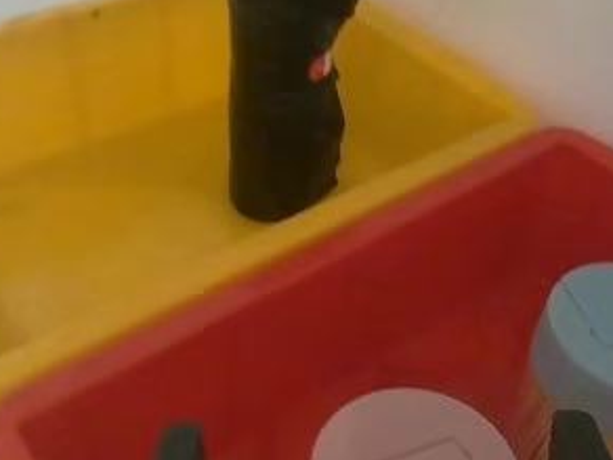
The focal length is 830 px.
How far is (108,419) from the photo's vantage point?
0.24m

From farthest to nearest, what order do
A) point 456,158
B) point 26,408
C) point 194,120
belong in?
point 194,120 → point 456,158 → point 26,408

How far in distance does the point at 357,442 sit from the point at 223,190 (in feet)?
0.73

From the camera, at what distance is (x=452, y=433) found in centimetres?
18.2

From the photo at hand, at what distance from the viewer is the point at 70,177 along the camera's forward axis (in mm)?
396

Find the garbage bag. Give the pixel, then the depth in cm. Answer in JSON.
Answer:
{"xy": [286, 32], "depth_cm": 29.3}

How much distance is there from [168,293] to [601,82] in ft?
0.61

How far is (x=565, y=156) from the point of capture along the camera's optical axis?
318 mm

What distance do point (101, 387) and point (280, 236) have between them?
76 millimetres

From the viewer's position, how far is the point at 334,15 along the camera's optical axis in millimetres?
292

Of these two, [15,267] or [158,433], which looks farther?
[15,267]

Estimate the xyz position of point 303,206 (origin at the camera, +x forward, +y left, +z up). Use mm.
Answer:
(361, 1, 10)

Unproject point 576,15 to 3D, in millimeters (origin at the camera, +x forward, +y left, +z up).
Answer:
(315, -103, 82)

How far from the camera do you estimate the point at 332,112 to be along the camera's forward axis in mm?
335

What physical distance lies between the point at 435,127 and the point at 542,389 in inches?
6.61

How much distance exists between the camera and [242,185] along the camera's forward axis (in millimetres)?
362

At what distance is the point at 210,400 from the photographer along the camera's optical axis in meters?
0.26

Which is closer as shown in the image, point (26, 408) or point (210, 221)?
point (26, 408)
